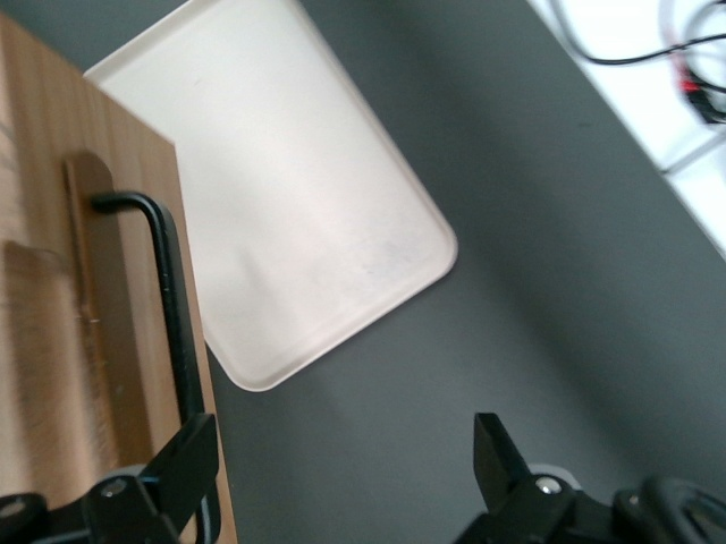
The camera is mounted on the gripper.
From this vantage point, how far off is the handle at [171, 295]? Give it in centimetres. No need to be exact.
21

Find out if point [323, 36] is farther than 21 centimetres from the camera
Yes.

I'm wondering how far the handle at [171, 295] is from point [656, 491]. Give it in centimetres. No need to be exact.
20

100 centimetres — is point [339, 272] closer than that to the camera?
Yes.

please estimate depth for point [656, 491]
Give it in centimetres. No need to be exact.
9

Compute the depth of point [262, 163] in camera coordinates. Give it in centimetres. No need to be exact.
47

